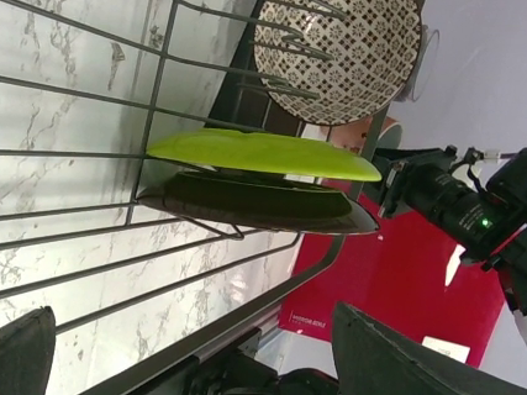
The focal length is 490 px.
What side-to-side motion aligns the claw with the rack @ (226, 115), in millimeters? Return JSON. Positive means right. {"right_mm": 28}
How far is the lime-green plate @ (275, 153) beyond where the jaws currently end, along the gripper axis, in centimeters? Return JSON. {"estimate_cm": 12.3}
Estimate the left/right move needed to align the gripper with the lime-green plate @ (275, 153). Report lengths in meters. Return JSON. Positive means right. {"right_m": 0.044}
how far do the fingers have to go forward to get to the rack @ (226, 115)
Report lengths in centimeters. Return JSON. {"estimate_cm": 26.7}
